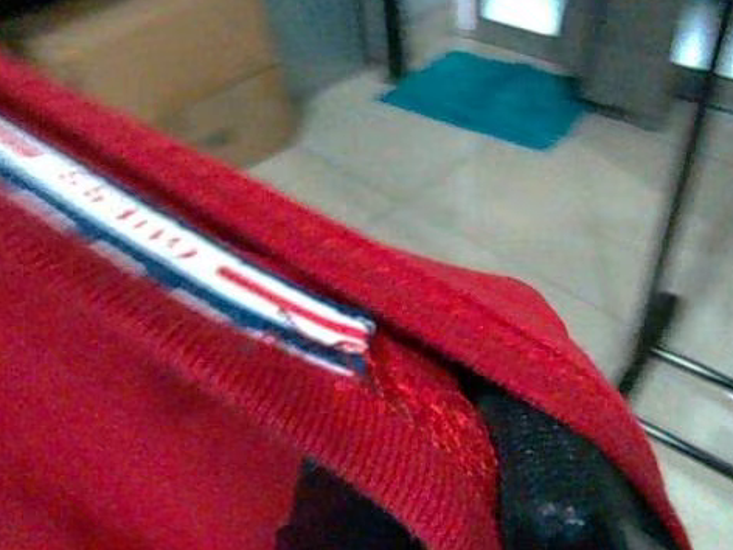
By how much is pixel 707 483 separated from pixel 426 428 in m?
0.886

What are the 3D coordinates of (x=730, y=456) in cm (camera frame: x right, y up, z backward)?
(48.3, -24.0, -80.8)

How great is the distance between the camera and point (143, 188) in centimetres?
7.4

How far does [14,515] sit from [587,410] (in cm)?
9.6

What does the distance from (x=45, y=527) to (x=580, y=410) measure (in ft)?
0.301

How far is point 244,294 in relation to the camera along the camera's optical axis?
6.7 centimetres

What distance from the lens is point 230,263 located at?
6.9 centimetres

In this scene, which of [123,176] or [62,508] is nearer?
[123,176]

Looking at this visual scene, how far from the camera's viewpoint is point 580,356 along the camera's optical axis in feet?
0.232

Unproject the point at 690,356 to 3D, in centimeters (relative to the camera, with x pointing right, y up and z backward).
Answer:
(48.4, -12.2, -90.9)

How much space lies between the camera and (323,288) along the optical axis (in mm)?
68

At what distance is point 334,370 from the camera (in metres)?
0.062

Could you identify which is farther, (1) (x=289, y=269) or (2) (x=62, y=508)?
(2) (x=62, y=508)

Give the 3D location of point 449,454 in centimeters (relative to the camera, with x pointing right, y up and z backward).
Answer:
(0.8, -1.7, -6.0)

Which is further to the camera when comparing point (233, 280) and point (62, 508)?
point (62, 508)

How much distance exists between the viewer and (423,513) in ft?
0.182

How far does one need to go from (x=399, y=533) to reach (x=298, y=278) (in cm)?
2.7

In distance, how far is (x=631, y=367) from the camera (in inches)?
34.00

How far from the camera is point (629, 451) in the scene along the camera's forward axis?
6.4cm

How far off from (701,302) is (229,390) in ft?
3.479
